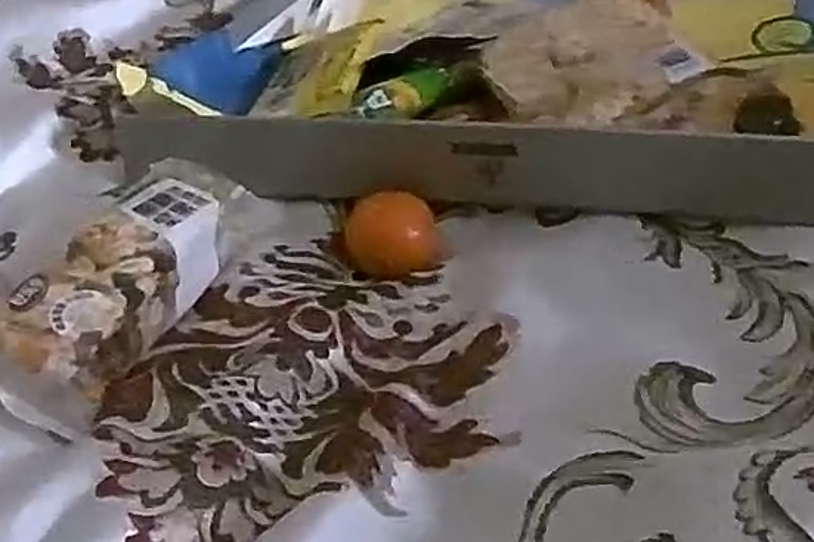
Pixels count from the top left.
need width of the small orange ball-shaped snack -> 3.9 centimeters
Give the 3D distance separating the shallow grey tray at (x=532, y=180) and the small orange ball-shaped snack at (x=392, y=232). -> 5.6 centimeters
